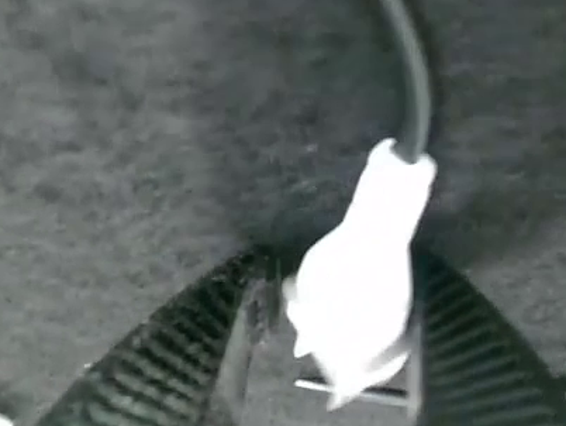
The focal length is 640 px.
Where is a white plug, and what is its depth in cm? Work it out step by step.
Location: (348, 296)
Opposite edges: (301, 265), (412, 282)
Size in the image = sqrt((412 - 301)^2 + (282 - 265)^2) = 112 px
True size ≈ 1.9 cm
Distance from the camera = focal length * true size / size in the image = 640 * 1.9 / 112 = 10.9 cm
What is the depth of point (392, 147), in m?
0.093
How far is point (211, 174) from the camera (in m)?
0.096
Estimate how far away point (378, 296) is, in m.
0.104
